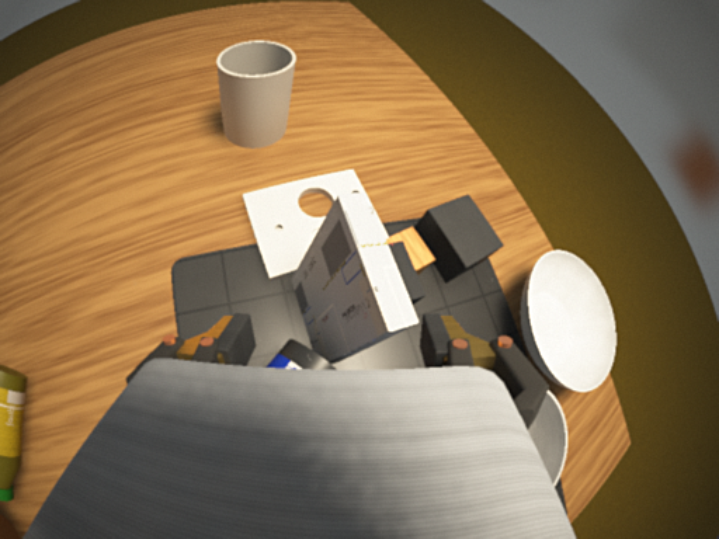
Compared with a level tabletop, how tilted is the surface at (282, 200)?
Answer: ~0°
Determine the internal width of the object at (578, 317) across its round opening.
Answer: ~0.166 metres
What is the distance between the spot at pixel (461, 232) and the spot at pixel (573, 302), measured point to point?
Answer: ~0.209 metres
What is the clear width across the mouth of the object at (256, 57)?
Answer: ~0.078 metres
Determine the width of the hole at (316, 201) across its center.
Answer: ~0.039 metres
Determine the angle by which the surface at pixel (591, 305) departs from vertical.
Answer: ~34°
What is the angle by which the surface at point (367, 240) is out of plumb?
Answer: ~80°
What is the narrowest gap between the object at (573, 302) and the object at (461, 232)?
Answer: ~0.042 metres
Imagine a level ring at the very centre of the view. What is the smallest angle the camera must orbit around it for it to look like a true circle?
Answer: ~27°
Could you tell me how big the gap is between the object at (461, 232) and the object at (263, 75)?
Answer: ~0.194 metres
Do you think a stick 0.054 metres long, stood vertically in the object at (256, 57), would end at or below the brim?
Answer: Yes
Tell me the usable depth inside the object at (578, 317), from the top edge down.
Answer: ~0.049 metres
